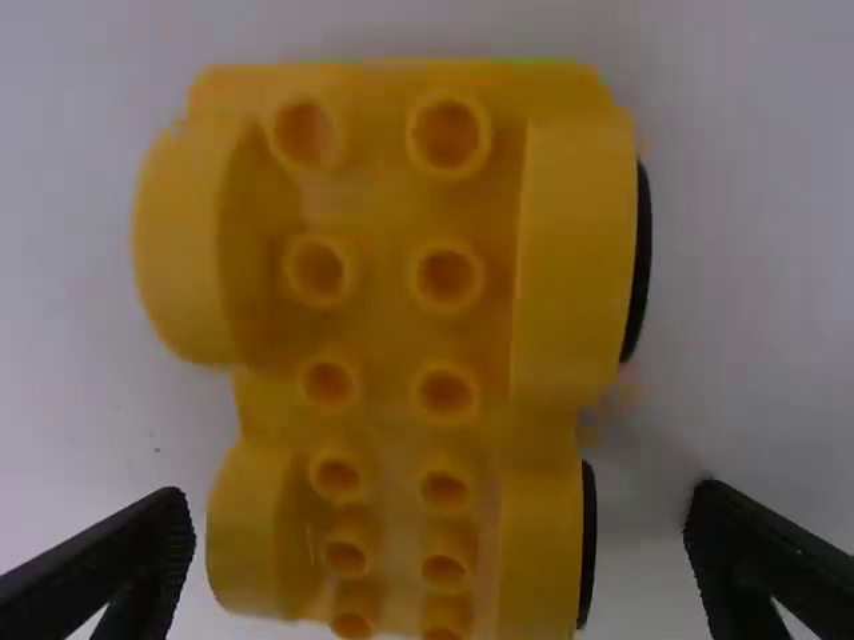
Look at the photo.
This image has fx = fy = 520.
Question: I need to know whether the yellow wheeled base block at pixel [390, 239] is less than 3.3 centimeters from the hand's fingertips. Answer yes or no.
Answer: no

